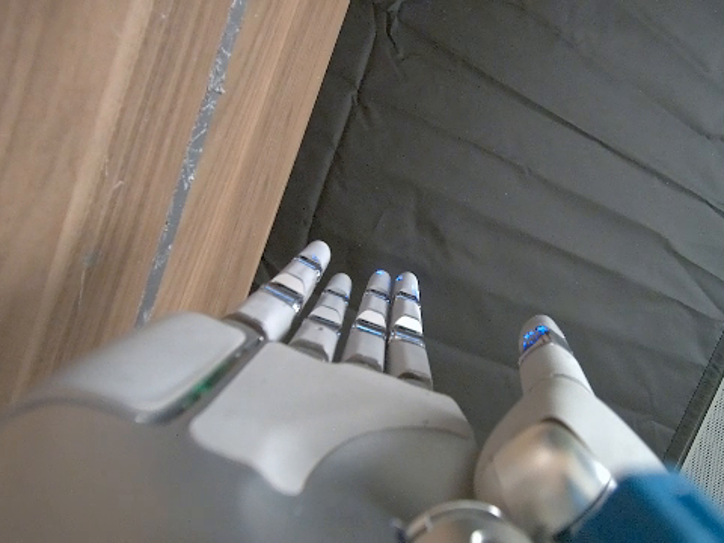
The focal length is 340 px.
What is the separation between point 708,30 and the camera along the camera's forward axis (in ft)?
1.539

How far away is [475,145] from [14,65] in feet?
1.570

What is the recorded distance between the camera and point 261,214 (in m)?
0.457

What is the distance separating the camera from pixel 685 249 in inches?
19.79

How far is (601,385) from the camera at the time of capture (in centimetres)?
53.0

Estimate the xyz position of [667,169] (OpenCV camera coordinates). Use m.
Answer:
(0.505, -0.157, 0.492)

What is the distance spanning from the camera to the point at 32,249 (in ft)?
0.579

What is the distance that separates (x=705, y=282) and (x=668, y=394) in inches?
7.72

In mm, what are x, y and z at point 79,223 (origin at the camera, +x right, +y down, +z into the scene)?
(-139, -21, 195)

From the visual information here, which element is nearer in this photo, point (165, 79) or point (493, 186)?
point (165, 79)

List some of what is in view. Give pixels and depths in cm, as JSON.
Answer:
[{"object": "dark curtain", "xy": [560, 151], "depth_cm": 49.7}]

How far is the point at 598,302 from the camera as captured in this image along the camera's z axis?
20.34 inches

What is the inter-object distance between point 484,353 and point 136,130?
499 mm

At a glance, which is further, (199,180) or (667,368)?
(667,368)

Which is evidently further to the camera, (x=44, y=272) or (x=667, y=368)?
(x=667, y=368)

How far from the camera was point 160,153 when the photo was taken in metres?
0.234

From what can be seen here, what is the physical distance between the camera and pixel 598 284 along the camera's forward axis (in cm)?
51.4

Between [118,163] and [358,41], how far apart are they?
0.403 m
